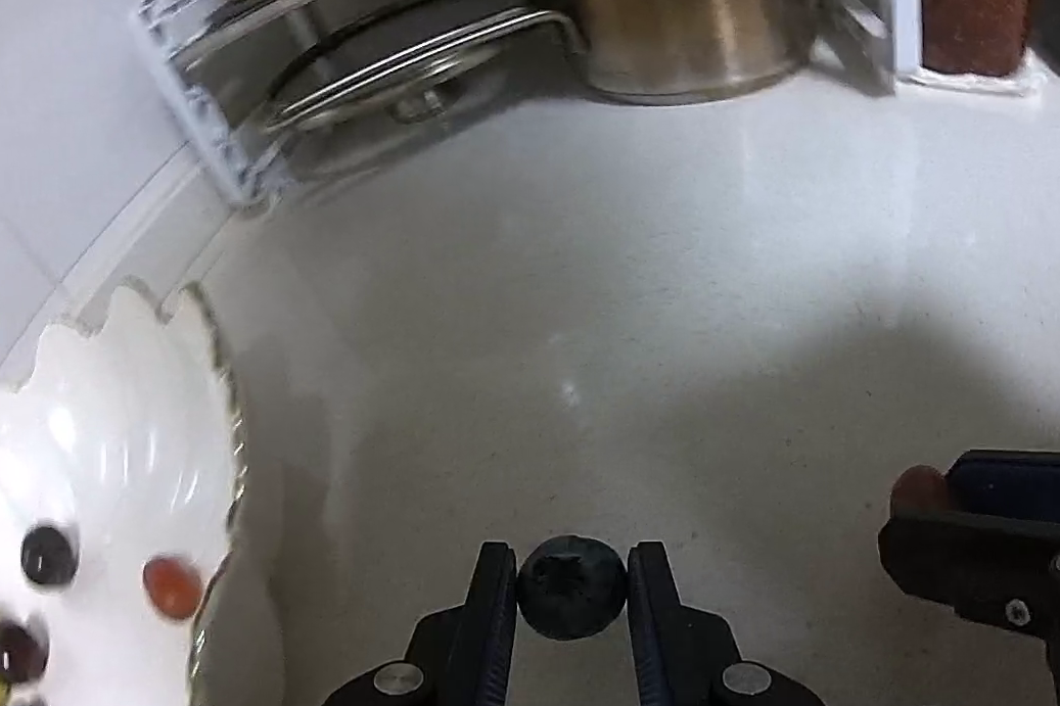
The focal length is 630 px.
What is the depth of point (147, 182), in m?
0.333
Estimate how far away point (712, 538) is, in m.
0.156
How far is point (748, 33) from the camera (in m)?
0.272
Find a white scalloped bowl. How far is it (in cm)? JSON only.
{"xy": [98, 423], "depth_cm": 21.7}
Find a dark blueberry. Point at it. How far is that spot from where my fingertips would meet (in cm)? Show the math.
Where the fingertips would meet: pixel (570, 565), depth: about 13.1 cm
Dark blueberry: pixel (571, 589), depth: about 11.6 cm
Ahead = object depth - fingertip depth = 11.6 - 13.1 = -1.5 cm
Right of the fingertips: about 0.0 cm
Down from the fingertips: about 0.1 cm
Straight-line distance = sqrt(ahead^2 + right^2 + down^2) = sqrt((-1.5)^2 + 0.0^2 + 0.1^2) = 1.5 cm
